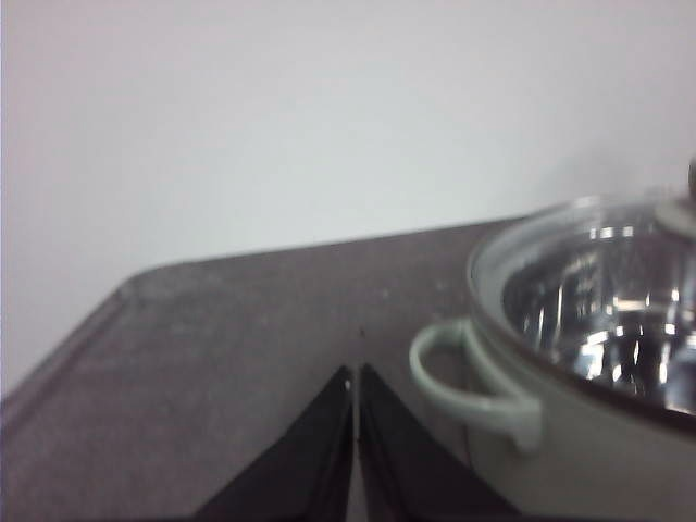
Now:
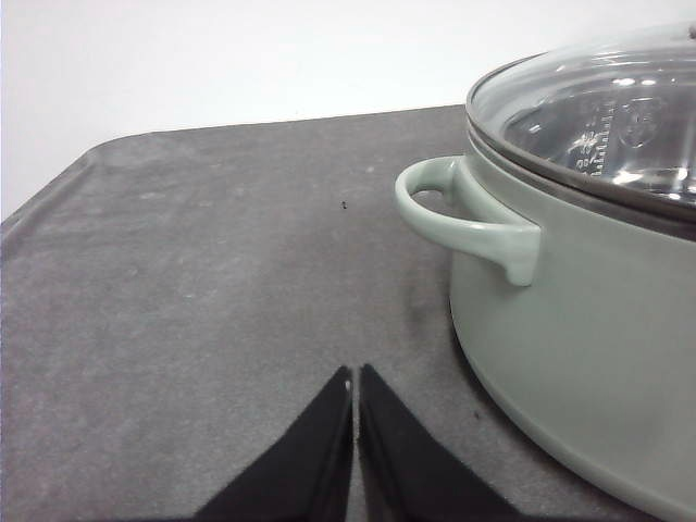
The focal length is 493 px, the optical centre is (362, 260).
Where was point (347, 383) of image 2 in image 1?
on the gripper
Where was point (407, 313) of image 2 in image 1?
hidden
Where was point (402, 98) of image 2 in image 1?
[412, 221]
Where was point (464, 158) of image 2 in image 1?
[470, 324]
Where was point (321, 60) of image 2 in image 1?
[336, 192]
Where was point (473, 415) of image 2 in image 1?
out of view
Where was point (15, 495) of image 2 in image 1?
out of view
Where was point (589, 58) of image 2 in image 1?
[575, 217]
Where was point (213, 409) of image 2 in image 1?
out of view
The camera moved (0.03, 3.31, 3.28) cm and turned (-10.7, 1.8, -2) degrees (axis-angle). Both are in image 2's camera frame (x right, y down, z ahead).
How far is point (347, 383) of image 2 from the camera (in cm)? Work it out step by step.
Same point in image 1: it moves with the camera, so can't triangulate
Depth by eye ≈ 11.7 cm
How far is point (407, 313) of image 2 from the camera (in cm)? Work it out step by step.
Same point in image 1: hidden, so can't triangulate
Depth by eye ≈ 33.4 cm
